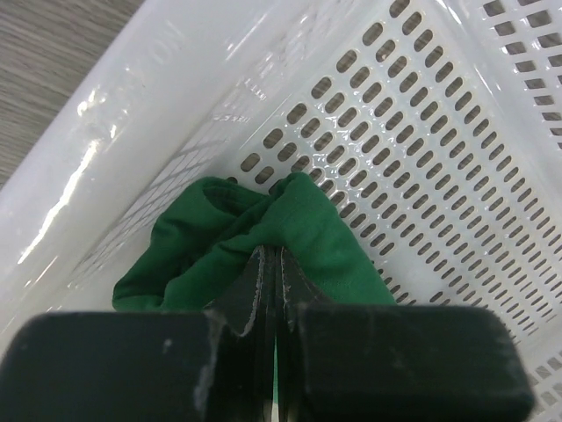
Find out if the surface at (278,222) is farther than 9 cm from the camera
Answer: yes
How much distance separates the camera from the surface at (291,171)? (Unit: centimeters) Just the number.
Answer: 17.2
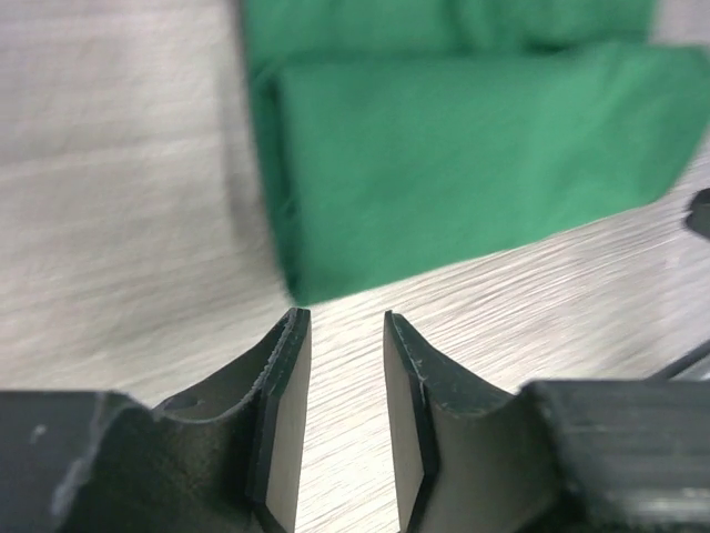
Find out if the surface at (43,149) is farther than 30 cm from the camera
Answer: no
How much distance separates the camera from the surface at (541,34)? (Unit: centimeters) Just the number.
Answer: 20.3
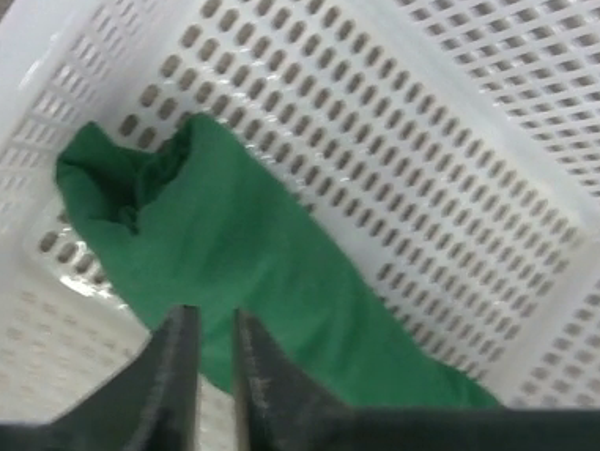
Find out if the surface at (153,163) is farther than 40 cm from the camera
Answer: no
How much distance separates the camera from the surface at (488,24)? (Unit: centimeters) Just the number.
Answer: 27.6
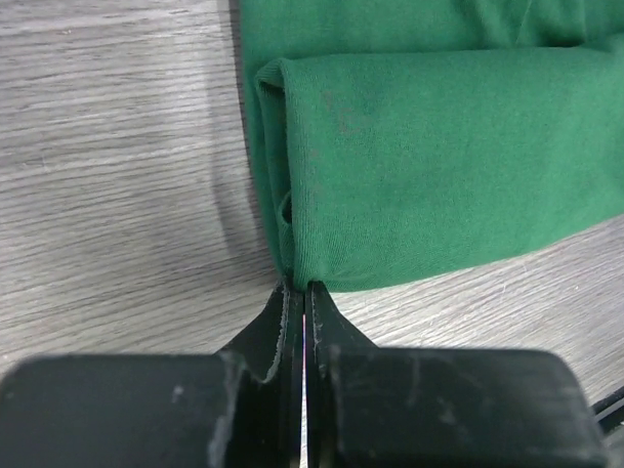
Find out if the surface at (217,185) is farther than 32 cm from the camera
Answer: no
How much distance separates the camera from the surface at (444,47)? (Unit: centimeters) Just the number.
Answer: 15.7
